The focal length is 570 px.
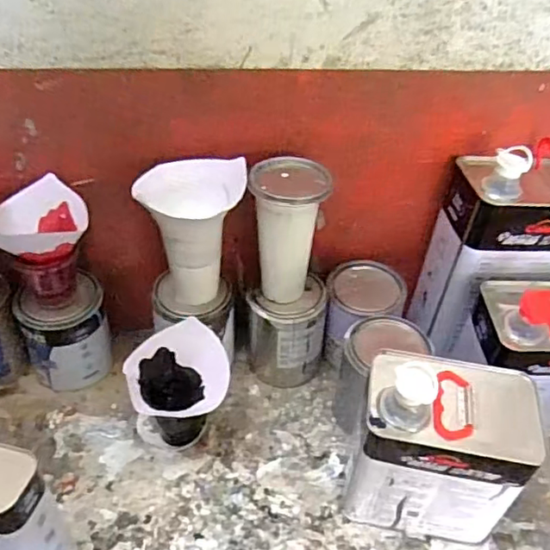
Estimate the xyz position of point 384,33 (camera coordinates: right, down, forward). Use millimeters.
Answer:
(115, -255, 604)

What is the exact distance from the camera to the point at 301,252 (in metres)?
0.677

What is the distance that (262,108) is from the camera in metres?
0.720

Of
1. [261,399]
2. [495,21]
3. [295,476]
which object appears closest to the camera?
[495,21]

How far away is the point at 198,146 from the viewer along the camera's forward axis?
73.6 centimetres

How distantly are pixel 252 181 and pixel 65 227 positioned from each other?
234 millimetres

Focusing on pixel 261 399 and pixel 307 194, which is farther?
pixel 261 399

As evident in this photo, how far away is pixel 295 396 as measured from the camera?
781mm

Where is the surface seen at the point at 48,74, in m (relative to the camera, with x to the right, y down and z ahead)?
(-0.242, -0.215, 0.615)

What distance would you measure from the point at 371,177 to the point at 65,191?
391 millimetres

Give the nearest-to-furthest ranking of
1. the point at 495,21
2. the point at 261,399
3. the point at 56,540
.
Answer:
1. the point at 56,540
2. the point at 495,21
3. the point at 261,399

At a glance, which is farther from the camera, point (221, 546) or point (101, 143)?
point (101, 143)

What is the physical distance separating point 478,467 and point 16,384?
58.9 cm

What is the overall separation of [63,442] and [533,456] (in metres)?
0.535

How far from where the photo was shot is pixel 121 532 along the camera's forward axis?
0.632 m

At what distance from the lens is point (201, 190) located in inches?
25.00

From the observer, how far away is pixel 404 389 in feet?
1.727

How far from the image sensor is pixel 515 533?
0.650m

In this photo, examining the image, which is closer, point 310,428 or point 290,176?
point 290,176

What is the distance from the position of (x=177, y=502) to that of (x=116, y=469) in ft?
0.283

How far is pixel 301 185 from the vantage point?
2.105ft

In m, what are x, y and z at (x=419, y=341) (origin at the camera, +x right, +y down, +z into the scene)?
(0.172, 0.080, 0.685)

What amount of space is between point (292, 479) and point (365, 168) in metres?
0.408
